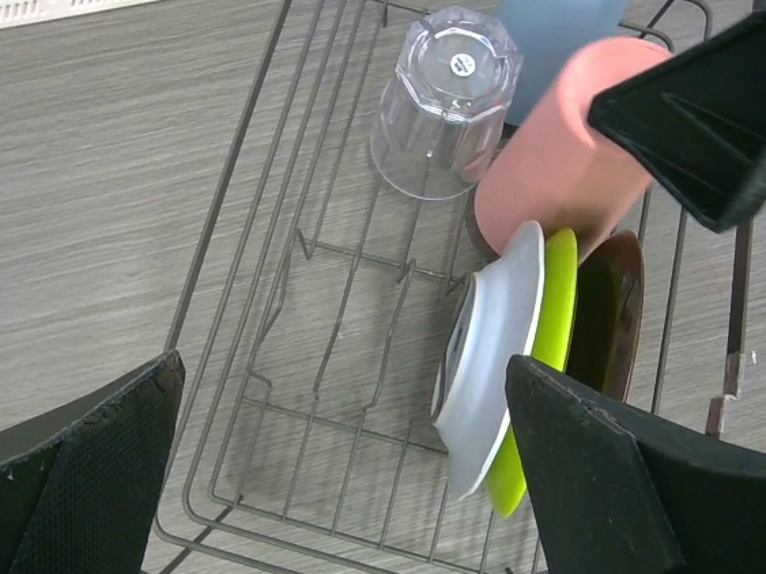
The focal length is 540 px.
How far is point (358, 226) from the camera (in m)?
0.37
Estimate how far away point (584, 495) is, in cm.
10.2
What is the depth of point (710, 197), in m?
0.18
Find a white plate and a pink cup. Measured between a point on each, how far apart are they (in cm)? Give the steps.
White plate: pixel (498, 314), depth ≈ 23.7 cm
Pink cup: pixel (558, 176), depth ≈ 24.5 cm
Difference in the image plane ≈ 7.1 cm
Depth difference = 24.5 - 23.7 = 0.8 cm
Total distance = √(difference in the image plane² + depth difference²) = √(7.1² + 0.8²) = 7.1 cm
